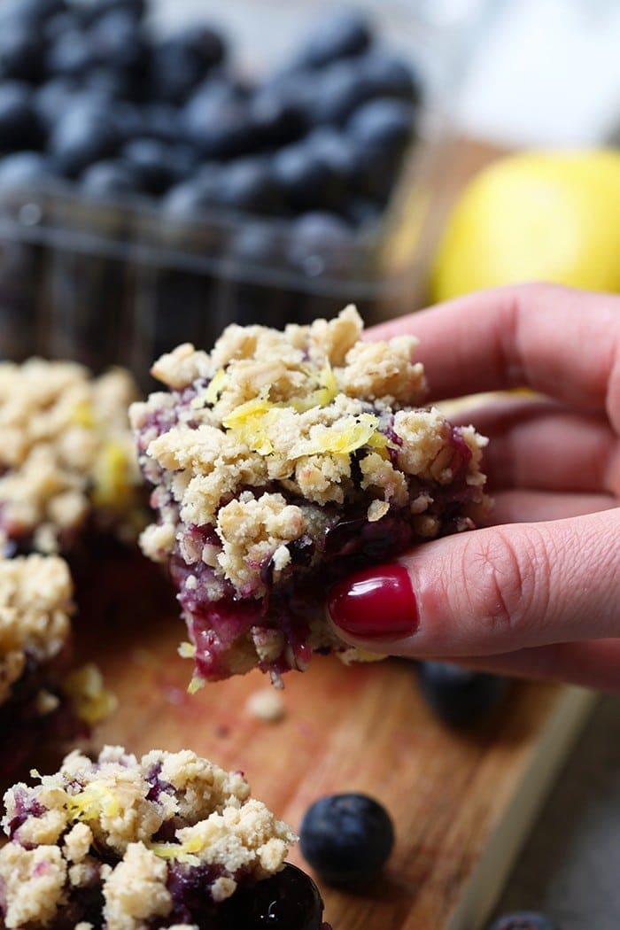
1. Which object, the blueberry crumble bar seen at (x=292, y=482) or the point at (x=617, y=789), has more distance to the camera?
The point at (x=617, y=789) is farther.
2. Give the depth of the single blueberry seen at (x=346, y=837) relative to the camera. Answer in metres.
0.255 m, roughly.
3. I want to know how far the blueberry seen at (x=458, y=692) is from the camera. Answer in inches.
I'd estimate 11.6 in.
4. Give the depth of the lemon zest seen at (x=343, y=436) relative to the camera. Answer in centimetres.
About 22.3 cm from the camera.
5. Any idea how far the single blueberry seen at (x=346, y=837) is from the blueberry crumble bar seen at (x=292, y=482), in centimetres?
roughly 6.5 cm
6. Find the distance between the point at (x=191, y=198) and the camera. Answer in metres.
Roughly 0.365 m from the viewpoint.
